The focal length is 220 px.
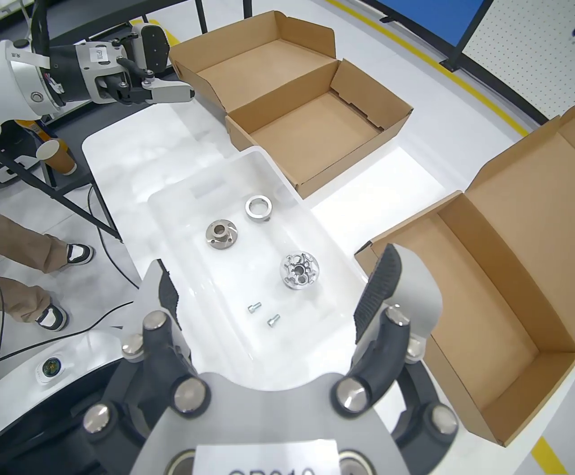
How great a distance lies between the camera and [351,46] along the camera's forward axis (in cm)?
140.9

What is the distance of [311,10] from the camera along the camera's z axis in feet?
5.098

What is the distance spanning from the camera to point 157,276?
9.9 cm

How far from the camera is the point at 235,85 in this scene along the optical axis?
46.2cm

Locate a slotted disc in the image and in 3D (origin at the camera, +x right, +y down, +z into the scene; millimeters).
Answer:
(298,270), at (28, 50, 326)

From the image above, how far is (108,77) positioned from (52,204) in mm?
1223

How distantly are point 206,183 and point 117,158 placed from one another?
0.245 m

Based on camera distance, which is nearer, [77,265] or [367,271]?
[367,271]

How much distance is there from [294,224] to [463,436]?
0.413m

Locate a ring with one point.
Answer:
(258,209)

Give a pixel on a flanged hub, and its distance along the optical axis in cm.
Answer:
[221,234], 36.8 cm

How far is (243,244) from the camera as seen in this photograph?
0.388 meters

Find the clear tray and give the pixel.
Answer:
(179, 215)

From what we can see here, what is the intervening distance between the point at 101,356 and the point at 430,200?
2.825ft

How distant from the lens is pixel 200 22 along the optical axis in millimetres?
717

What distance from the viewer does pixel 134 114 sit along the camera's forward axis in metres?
0.488

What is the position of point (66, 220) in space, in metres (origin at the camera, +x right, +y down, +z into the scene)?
(-1.013, -0.089, 0.997)

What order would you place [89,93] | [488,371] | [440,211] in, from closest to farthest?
[89,93] < [488,371] < [440,211]

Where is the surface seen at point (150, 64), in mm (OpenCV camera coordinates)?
(-184, -251, 294)

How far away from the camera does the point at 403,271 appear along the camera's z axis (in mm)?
82

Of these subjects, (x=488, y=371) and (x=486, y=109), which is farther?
(x=486, y=109)
